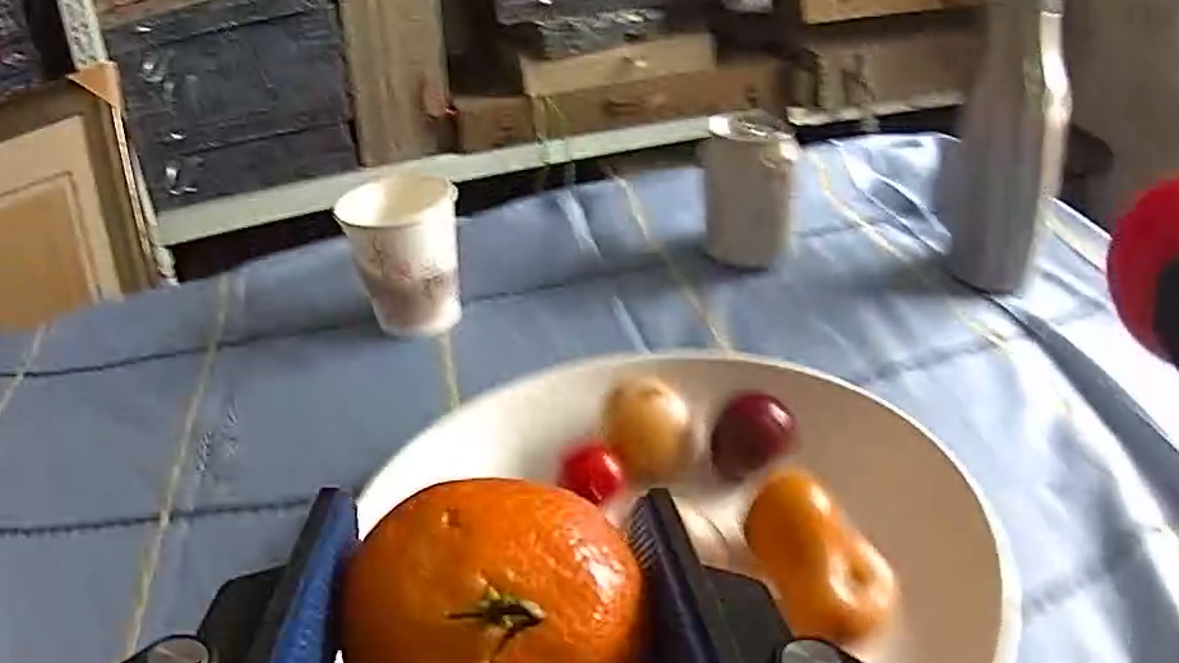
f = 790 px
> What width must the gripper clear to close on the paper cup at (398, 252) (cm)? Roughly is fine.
About 6 centimetres
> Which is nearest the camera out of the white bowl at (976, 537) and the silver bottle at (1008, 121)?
The white bowl
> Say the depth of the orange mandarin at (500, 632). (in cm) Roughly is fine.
About 9 centimetres
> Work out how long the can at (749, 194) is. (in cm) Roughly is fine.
About 10 centimetres
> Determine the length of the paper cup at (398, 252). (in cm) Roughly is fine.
About 11 centimetres
